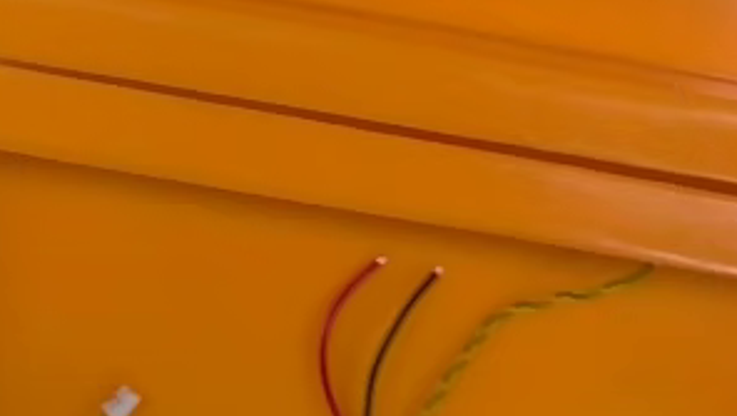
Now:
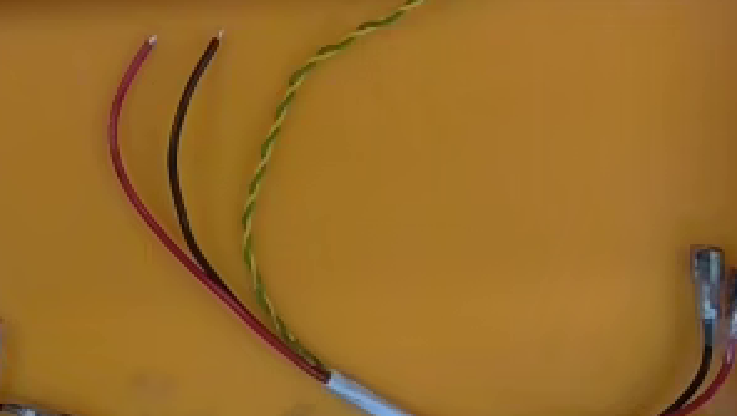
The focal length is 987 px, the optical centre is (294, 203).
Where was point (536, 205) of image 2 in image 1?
out of view
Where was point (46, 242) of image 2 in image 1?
[236, 409]
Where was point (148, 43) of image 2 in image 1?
[376, 262]
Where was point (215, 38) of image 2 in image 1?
[434, 272]
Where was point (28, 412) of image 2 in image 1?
out of view
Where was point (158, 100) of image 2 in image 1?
[372, 313]
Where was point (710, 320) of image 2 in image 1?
out of view
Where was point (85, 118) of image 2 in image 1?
[305, 313]
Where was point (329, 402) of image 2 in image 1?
out of view
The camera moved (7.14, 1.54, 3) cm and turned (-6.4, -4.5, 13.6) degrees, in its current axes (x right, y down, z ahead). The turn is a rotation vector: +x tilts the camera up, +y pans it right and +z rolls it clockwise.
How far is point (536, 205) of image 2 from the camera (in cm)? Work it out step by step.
Match in image 1: out of view, so can't triangulate
Depth by eye ≈ 22.4 cm
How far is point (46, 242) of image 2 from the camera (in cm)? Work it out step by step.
Match in image 1: (236, 409)
Lens distortion: small
Corrected for the turn = (236, 409) rotated by (6.4, 4.5, -13.6) degrees = (350, 296)
Disparity in x = 350 − 46 = 304 px
Pixels from centre = 350 − 294 = 56 px
Depth = (focal length × move right − pixels from centre × move ahead) ÷ disparity = (987 × 7.14 − 56 × 3) ÷ 304 = (7047.18 − 168) ÷ 304 = 6879.18 ÷ 304 = 22.6 cm
